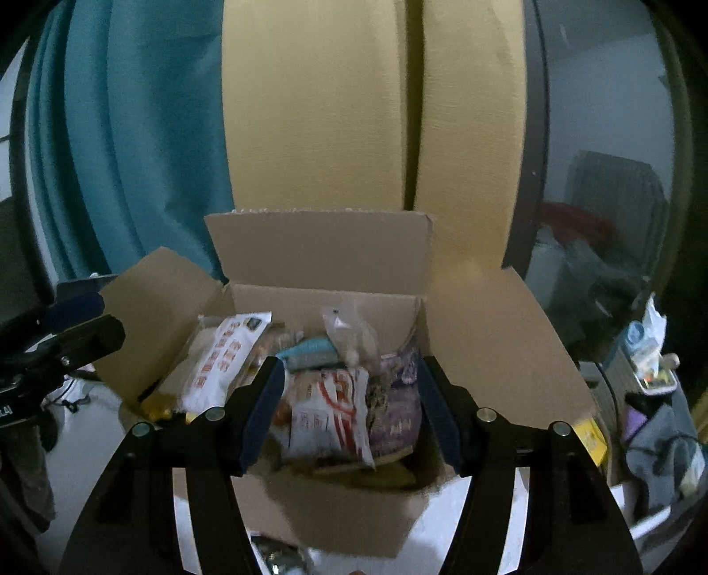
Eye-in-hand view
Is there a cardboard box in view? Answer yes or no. Yes.
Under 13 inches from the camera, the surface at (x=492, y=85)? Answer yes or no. Yes.
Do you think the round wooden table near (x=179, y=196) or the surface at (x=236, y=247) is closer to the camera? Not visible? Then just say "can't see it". can't see it
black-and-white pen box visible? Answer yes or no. No.
